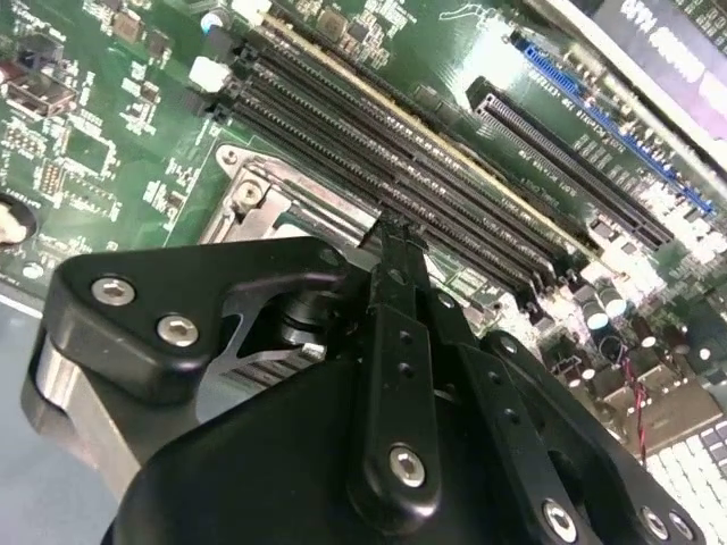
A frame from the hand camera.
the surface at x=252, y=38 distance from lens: 13.3 cm
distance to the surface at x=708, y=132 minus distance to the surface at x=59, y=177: -9.3 cm
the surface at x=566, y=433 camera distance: 9.5 cm
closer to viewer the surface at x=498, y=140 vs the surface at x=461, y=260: The surface at x=498, y=140
